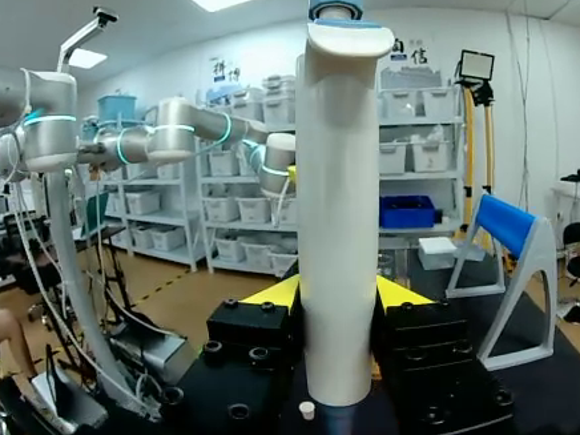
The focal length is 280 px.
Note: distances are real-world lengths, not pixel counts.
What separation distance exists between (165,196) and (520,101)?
4.262 m

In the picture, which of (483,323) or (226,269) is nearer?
(483,323)

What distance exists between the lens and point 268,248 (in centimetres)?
246.1

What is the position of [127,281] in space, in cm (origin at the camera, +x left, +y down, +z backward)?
(173.9, 72.2, -256.6)

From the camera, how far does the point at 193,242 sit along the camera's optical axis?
119.33 inches

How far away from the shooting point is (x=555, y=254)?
10.57 inches

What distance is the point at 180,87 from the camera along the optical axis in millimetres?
3092

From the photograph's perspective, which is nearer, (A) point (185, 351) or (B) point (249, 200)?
(A) point (185, 351)

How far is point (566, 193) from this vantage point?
1.498 meters

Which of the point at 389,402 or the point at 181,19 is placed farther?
the point at 181,19

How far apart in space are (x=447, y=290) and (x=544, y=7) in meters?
3.130

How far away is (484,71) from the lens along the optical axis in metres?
1.410

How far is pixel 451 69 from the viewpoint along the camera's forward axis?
2061mm

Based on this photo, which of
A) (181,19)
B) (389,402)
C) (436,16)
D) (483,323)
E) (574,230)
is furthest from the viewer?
(181,19)

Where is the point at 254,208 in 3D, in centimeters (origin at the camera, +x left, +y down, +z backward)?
(31.1, -7.8, -246.7)

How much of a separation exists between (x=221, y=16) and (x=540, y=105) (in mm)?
3480

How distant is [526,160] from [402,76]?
1502 millimetres

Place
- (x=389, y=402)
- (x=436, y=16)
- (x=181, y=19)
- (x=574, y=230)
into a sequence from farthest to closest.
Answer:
1. (x=181, y=19)
2. (x=436, y=16)
3. (x=574, y=230)
4. (x=389, y=402)

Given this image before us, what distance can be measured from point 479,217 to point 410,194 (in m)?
2.107

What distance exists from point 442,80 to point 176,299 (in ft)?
10.296

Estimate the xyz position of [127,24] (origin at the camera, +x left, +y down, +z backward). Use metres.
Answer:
(1.885, -1.904, -2.106)

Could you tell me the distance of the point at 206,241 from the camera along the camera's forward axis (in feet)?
9.118

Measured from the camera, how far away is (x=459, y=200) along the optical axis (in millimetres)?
2189
